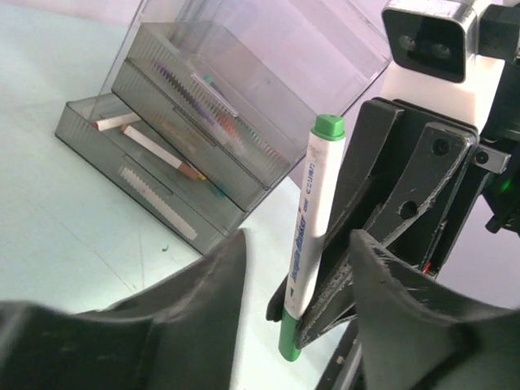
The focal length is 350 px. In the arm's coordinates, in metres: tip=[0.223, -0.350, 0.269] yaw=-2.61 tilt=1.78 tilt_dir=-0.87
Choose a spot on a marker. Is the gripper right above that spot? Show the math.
Marker: pixel (327, 134)
Going straight down, the gripper lands at: (298, 237)
Offset right in the image ≈ -0.023 m (measured parallel to the ground, though from here the point appears right of the landing spot)
Offset up in the image ≈ -0.003 m
Image right, in the arm's axes = (cos(yaw), sin(yaw)) = (cos(-2.61), sin(-2.61)) = (-0.862, -0.507)
Image up, in the arm's axes = (-sin(yaw), cos(yaw)) = (0.507, -0.862)
Move = offset right × image right + offset up × image up = -0.023 × (-0.862, -0.507) + (-0.003) × (0.507, -0.862) = (0.018, 0.014) m
New position = tip + move = (0.223, -0.350) + (0.018, 0.014) = (0.241, -0.336) m
Length of the move = √(0.018² + 0.014²) = 0.023 m
Lined up (within 0.02 m)? 0.023 ≥ 0.02, so no
